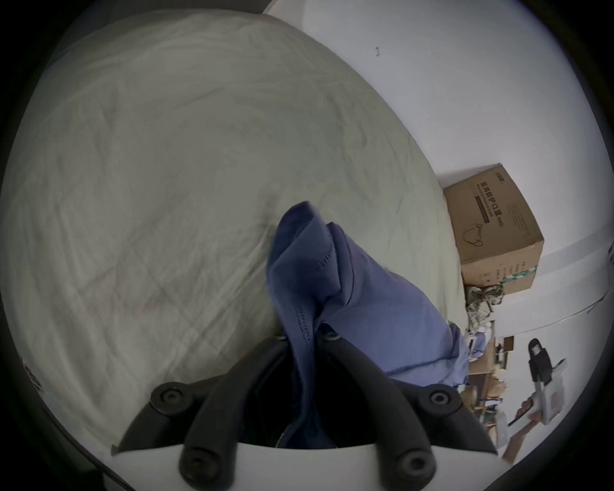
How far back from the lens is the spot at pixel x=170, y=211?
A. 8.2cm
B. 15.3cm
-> A
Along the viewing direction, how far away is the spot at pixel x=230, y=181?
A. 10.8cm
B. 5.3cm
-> A
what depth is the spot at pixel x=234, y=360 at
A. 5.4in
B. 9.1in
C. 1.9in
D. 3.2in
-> D
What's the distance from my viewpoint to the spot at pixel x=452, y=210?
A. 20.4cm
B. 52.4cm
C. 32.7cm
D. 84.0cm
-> D
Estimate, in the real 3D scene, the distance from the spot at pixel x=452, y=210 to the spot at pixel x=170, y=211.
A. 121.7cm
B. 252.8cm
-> A
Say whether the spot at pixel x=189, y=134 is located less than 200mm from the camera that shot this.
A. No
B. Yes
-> B
